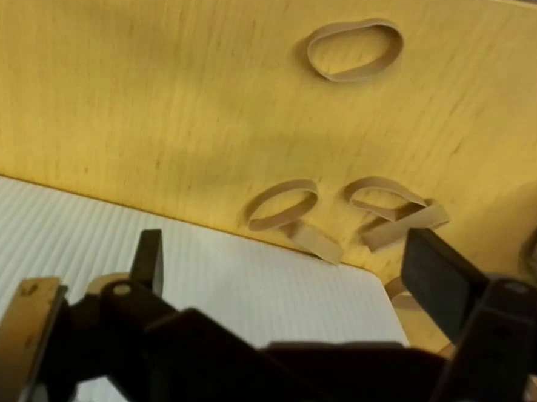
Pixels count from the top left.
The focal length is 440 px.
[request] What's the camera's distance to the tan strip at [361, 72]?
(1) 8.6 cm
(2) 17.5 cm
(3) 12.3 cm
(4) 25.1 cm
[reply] (4)
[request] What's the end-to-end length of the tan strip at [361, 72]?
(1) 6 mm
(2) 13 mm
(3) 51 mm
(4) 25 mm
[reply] (3)
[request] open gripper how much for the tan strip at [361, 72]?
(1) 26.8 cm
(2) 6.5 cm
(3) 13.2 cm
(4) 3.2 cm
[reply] (4)
